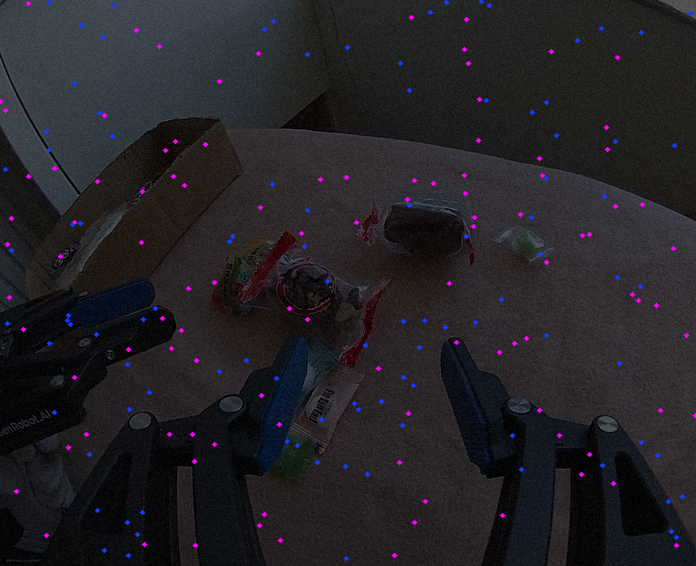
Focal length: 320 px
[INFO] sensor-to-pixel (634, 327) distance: 13.2 centimetres
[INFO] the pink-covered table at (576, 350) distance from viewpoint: 14.0 centimetres
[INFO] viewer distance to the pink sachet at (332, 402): 15.6 centimetres
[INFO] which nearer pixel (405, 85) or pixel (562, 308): pixel (562, 308)
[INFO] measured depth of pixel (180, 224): 26.1 centimetres
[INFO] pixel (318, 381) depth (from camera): 16.5 centimetres
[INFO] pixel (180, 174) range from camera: 23.8 centimetres
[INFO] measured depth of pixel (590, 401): 12.2 centimetres
